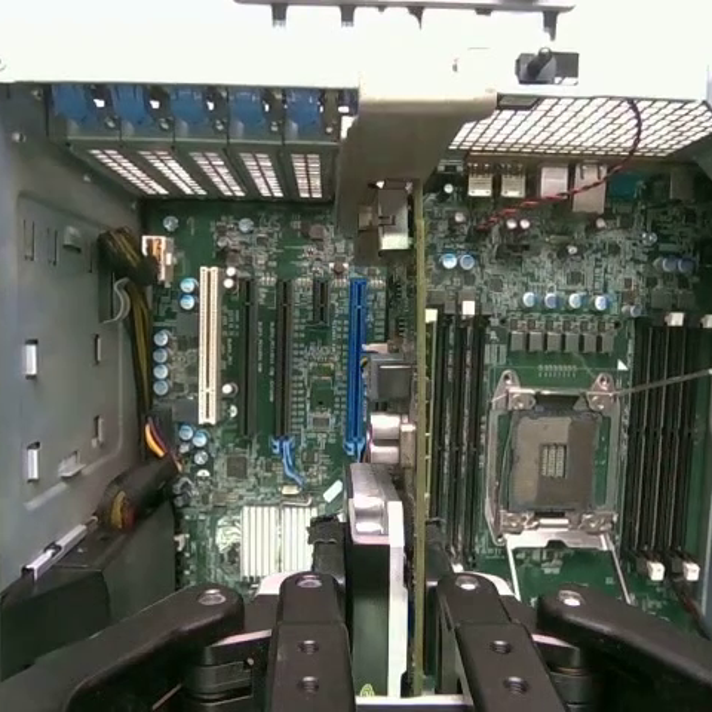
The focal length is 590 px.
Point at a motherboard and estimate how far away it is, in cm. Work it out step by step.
Position in the image: (568, 325)
Endpoints: (154, 391), (706, 397)
Span in pixels = √((706 − 154)² + (397 − 391)²) = 552 px
Actual span ≈ 31.7 cm
Depth = focal length × actual span / span in pixels = 590 × 31.7 / 552 = 33.9 cm
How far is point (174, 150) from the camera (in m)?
0.229
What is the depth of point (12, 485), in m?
0.200
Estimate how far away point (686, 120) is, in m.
0.243
